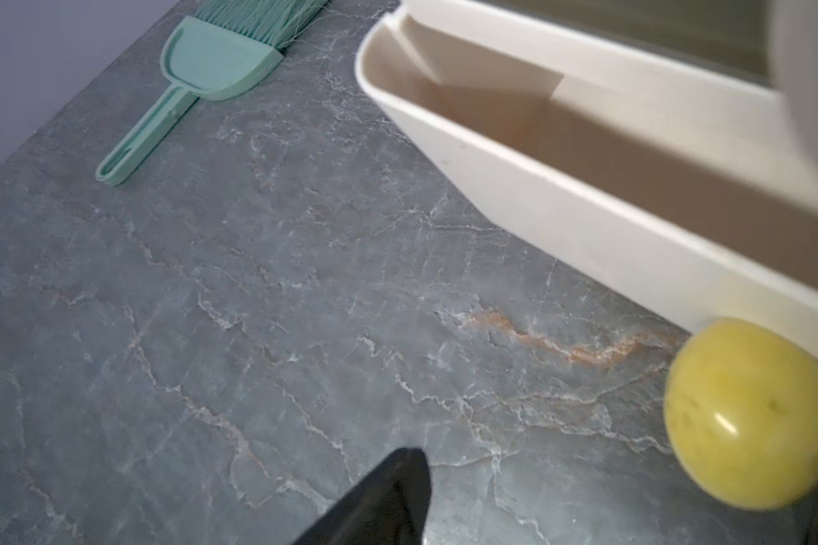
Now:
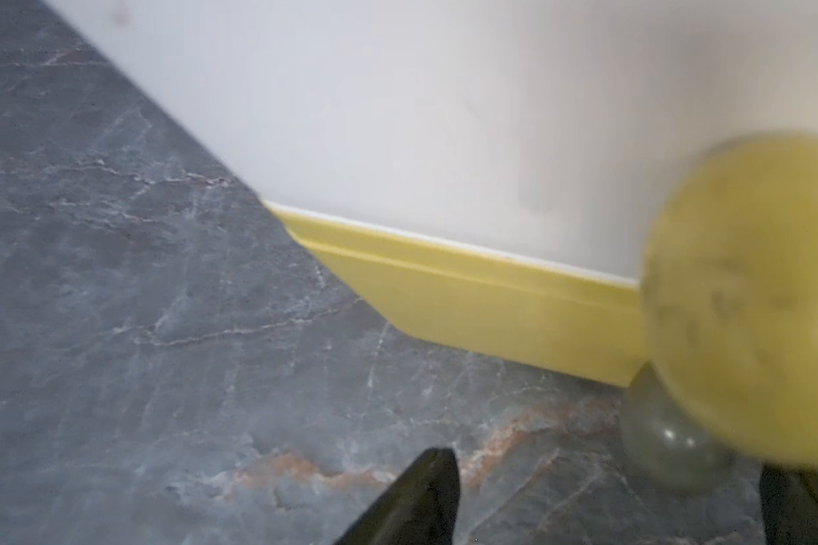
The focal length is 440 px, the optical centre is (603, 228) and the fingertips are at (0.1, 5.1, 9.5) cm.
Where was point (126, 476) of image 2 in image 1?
[415, 299]
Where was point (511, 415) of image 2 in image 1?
[636, 330]
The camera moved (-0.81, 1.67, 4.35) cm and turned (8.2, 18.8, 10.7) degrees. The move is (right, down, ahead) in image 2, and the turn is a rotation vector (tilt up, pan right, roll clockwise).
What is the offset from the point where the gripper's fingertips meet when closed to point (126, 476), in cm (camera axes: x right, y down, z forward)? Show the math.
Same point in image 1: (415, 299)
Lens distortion: small
Corrected for the turn = (415, 299) rotated by (-8.2, -18.8, -10.7) degrees = (224, 451)
Parallax in x = 224 - 126 = 98 px
Pixels from centre = 224 - 603 = -379 px
Depth = (focal length · move right - pixels from centre · move ahead) / parallax = (440 · (-0.81) - (-379) · 4.35) / 98 = (-356.4 - (-1648.65)) / 98 = 1292.25 / 98 = 13.2 cm
Right of the camera ≈ -14.4 cm
Down from the camera ≈ 7.0 cm
From the fingertips = (right, down, depth) - fingertips = (-14.4, 7.0, 13.2) - (0.1, 5.1, 9.5) = (-14.5, 1.9, 3.7) cm
Between the fingers? no
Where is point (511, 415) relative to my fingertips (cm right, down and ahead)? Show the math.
Same point in image 1: (636, 330)
Lens distortion: small
Corrected for the turn = (636, 330) rotated by (-8.2, -18.8, -10.7) degrees = (514, 408)
Parallax in y = 408 - 415 = -7 px, too small to triangulate
Estimated depth ≈ 13.8 cm
Right of the camera ≈ -2.9 cm
Down from the camera ≈ 5.5 cm
From the fingertips = (right, down, depth) - fingertips = (-2.9, 5.5, 13.8) - (0.1, 5.1, 9.5) = (-3.0, 0.4, 4.3) cm
Between the fingers? no
